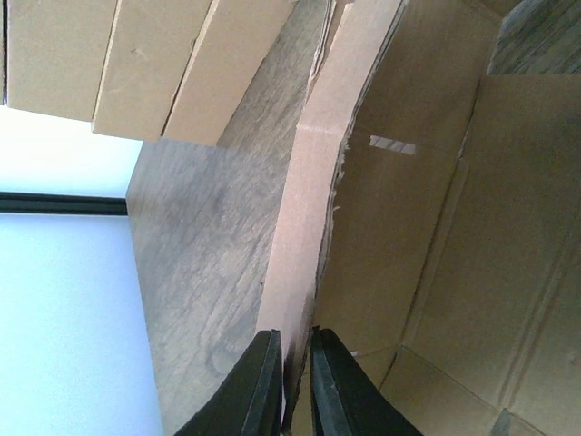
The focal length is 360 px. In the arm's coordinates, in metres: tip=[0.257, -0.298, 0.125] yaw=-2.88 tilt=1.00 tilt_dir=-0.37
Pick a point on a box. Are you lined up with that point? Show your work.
Box: pixel (427, 241)
Where the gripper would land if lowered straight down: (490, 305)
Gap right in the image ≈ -0.028 m
Gap up in the image ≈ 0.031 m
Image right, in the arm's axes = (cos(yaw), sin(yaw)) = (cos(-2.88), sin(-2.88)) = (-0.966, -0.259)
Image up, in the arm's axes = (-sin(yaw), cos(yaw)) = (0.259, -0.966)
Move = gap right × image right + gap up × image up = -0.028 × (-0.966, -0.259) + 0.031 × (0.259, -0.966) = (0.035, -0.023) m
Goal = tip + move = (0.257, -0.298) + (0.035, -0.023) = (0.292, -0.321) m
Length of the move = √(0.035² + (-0.023)²) = 0.042 m
Lined up (within 0.02 m)? 0.042 ≥ 0.02, so no
